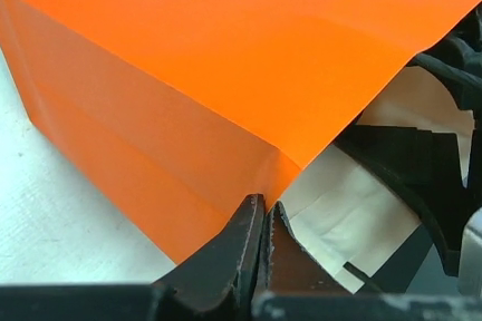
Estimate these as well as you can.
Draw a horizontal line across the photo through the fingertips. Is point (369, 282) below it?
yes
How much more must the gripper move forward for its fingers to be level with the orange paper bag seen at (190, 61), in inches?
2.1
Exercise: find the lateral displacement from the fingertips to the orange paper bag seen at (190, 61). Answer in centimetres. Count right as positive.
-3.0
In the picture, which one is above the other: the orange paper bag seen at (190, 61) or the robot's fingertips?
the orange paper bag seen at (190, 61)
